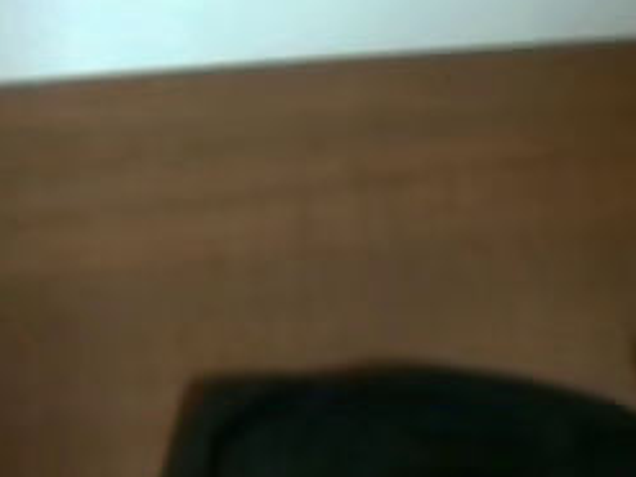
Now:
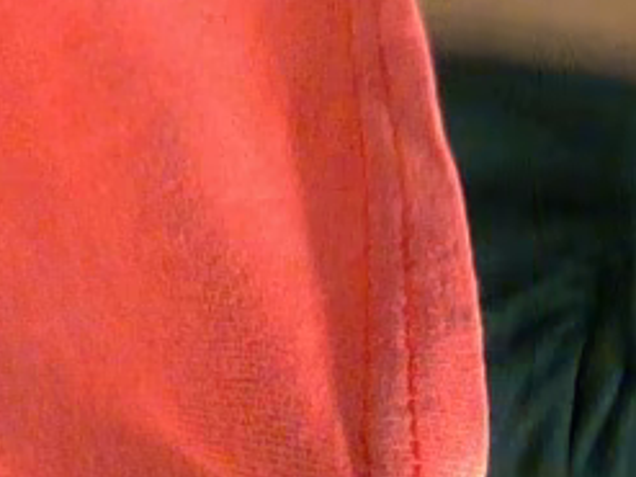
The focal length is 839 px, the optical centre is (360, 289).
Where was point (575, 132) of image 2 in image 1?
[500, 440]
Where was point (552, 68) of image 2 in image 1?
[480, 391]
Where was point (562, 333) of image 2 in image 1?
out of view
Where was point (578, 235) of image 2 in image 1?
out of view
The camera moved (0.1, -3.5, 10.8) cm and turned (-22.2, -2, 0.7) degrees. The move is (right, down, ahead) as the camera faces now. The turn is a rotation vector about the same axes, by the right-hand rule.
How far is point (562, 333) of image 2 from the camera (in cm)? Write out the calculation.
Match in image 1: out of view, so can't triangulate
Depth ≈ 39.0 cm
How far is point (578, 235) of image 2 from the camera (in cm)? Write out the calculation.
Match in image 1: out of view, so can't triangulate
Depth ≈ 37.4 cm
